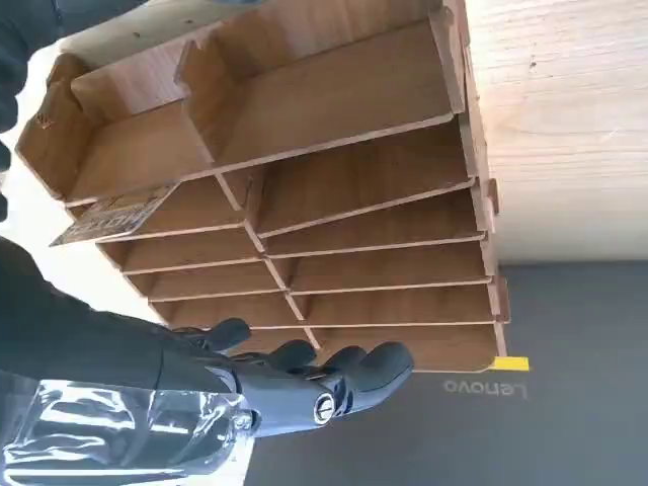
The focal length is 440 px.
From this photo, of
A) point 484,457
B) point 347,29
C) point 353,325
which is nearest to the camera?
point 347,29

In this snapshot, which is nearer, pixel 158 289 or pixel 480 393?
pixel 158 289

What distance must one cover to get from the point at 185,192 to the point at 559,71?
0.196 m

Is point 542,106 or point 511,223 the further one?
point 511,223

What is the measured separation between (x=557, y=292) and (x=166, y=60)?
1.140ft

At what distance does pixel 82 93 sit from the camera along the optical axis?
223 millimetres

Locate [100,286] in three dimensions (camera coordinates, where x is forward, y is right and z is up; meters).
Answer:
(0.580, -0.305, -0.059)

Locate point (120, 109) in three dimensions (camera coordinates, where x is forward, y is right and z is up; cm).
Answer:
(22.6, -10.7, 7.0)

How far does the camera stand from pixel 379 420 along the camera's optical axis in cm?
33.3

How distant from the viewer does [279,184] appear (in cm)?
20.6

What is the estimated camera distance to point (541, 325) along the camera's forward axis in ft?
1.182

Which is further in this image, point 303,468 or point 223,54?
point 303,468

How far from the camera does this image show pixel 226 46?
0.627 ft

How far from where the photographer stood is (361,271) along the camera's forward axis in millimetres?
212

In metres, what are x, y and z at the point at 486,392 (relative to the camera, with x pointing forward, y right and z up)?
(0.334, 0.122, -0.112)

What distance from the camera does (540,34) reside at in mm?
204

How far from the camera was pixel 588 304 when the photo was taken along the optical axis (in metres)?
0.366

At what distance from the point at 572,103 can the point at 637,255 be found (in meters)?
0.209

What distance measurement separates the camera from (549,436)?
30.5 cm

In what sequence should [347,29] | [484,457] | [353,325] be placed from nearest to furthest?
1. [347,29]
2. [353,325]
3. [484,457]

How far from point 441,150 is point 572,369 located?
0.250 metres

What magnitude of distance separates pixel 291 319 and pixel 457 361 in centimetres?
8.9
